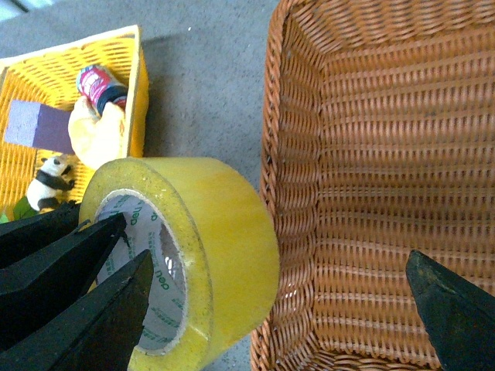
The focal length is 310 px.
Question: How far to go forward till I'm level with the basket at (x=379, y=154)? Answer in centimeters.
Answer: That'd be 16.8 cm.

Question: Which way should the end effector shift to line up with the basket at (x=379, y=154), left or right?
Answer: Going by the photo, right.

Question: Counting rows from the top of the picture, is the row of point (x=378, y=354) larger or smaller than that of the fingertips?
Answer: The row number is larger for point (x=378, y=354).

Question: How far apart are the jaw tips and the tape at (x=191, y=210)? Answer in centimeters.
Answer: Around 4.3 cm to the tape at (x=191, y=210).

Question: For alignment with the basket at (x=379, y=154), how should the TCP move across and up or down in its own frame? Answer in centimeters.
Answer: Shift 10.4 cm to the right and 3.7 cm down.

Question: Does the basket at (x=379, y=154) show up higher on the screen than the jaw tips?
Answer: Yes.

